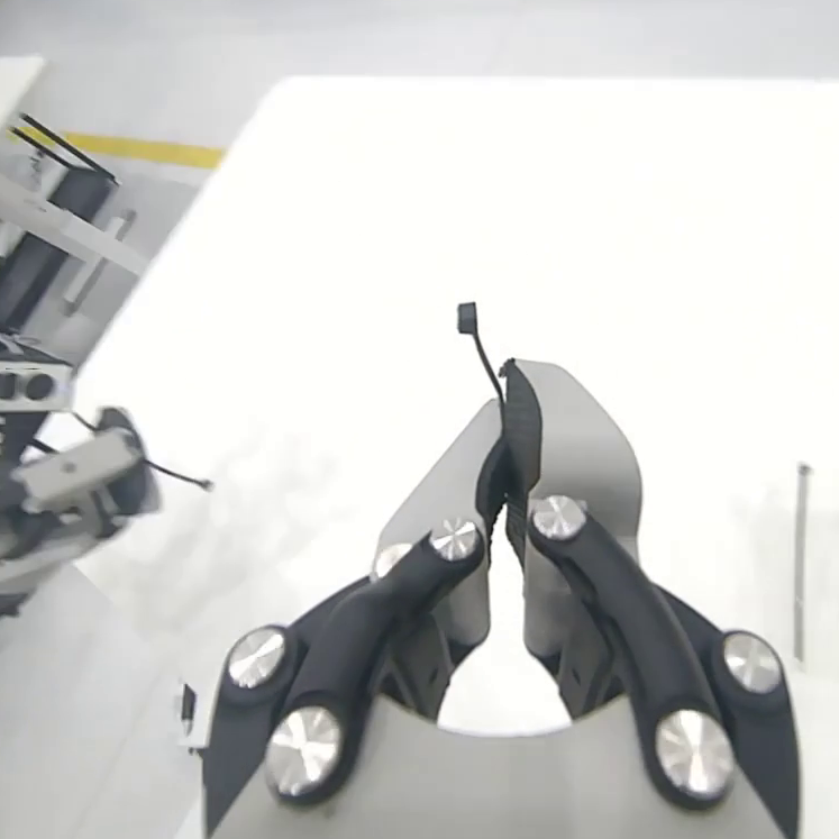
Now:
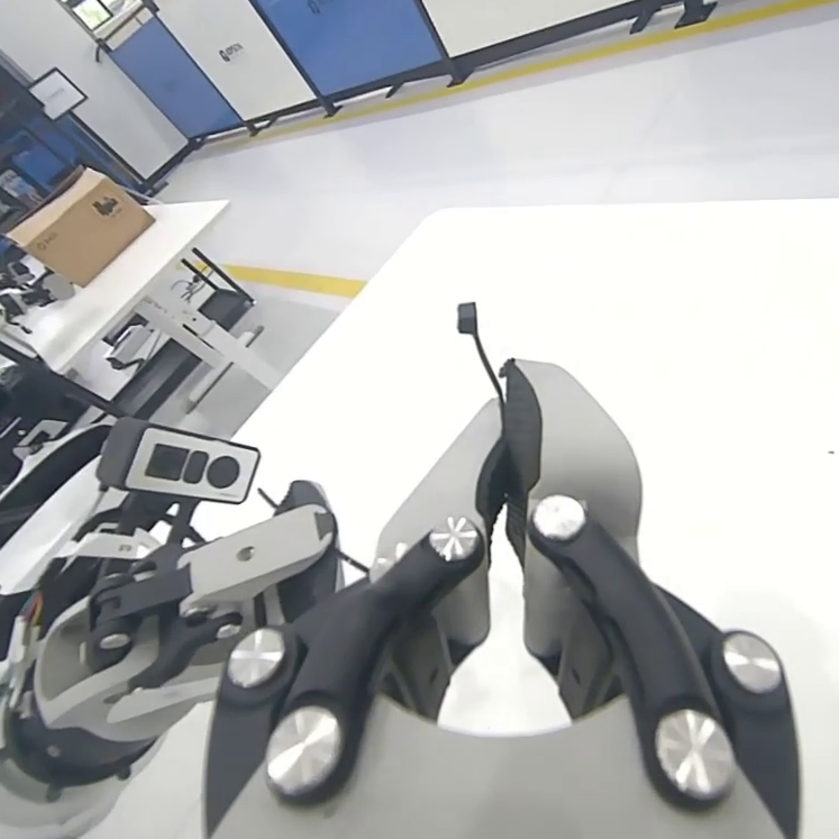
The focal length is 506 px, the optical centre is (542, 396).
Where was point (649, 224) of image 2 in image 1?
[488, 103]
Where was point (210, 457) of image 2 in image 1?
[23, 377]
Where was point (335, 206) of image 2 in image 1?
[193, 52]
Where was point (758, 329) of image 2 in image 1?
[572, 218]
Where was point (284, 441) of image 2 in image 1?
[150, 345]
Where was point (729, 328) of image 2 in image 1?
[549, 217]
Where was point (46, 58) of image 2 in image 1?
out of view
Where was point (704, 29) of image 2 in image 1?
out of view
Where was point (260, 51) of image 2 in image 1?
out of view
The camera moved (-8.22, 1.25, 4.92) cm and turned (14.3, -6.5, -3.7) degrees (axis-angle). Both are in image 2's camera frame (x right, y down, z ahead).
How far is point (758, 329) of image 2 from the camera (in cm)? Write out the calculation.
Same point in image 1: (572, 218)
Lens distortion: small
Corrected for the turn = (572, 218) rotated by (-14.3, 6.5, 3.7) degrees = (634, 354)
Shift in x = 634 - 758 = -124 px
Pixels from centre = 634 - 542 = 92 px
Depth = (focal length * move right - pixels from centre * move ahead) / shift = (506 * (-8.22) - 92 * 4.92) / (-124) = (-4159.32 - 452.64) / (-124) = -4611.96 / (-124) = 37.2 cm
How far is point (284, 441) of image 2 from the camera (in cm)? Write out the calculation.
Same point in image 1: (150, 345)
Lens distortion: small
Corrected for the turn = (150, 345) rotated by (-14.3, 6.5, 3.7) degrees = (234, 449)
Shift in x = 234 - 284 = -50 px
Pixels from centre = 234 - 542 = -308 px
Depth = (focal length * move right - pixels from centre * move ahead) / shift = (506 * (-8.22) - (-308) * 4.92) / (-50) = (-4159.32 - (-1515.36)) / (-50) = -2643.96 / (-50) = 52.9 cm
